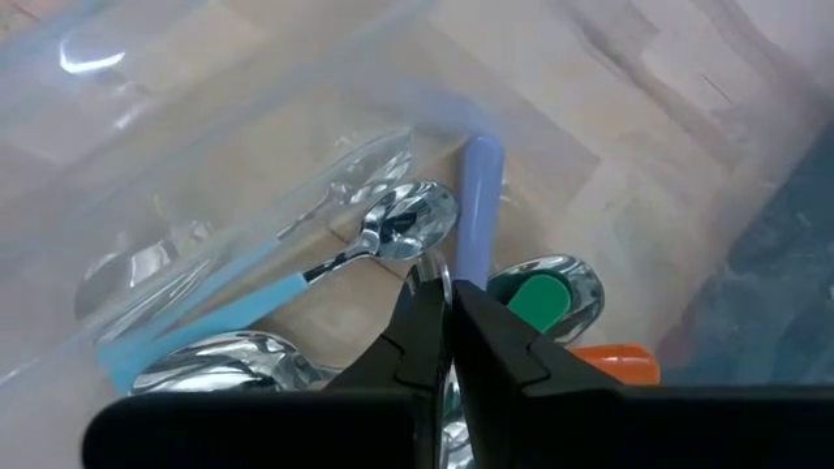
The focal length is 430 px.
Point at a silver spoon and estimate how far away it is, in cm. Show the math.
Pixel: (409, 220)
Endpoints: (113, 381), (454, 196)
Size in pixels = sqrt((454 - 113)**2 + (381 - 196)**2) = 388 px
Actual size ~ 17.7 cm
Depth = focal length * actual size / size in pixels = 430 * 17.7 / 388 = 19.6 cm
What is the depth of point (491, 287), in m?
0.196
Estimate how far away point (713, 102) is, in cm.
21.7
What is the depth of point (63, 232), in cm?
17.9
